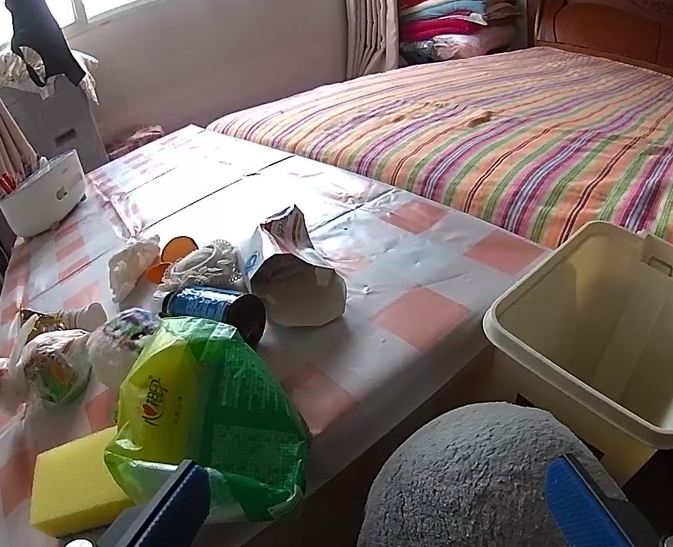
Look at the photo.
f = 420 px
From where this photo was taken, how far away is point (533, 470)?
[A] 3.8 centimeters
[B] 15.8 centimeters
[C] 7.7 centimeters
[D] 32.3 centimeters
B
Tell me the distance from the camera to point (124, 330).
[A] 28.7 centimeters
[B] 245.3 centimeters
[C] 58.6 centimeters
[D] 119.9 centimeters
A
Can you tell how far point (174, 74) is from the camera?
[A] 849.3 centimeters
[B] 411.5 centimeters
[C] 199.4 centimeters
[D] 96.6 centimeters
C
Estimate, in the real 3D scene, the distance from point (174, 74) to point (479, 150).
[A] 82.2 centimeters
[B] 128.7 centimeters
[C] 201.7 centimeters
C
Check whether point (402, 97) lies at a greater depth than point (658, 376).
[A] No
[B] Yes
B
which is deeper point (479, 150) or point (282, 487)
[A] point (282, 487)
[B] point (479, 150)
B
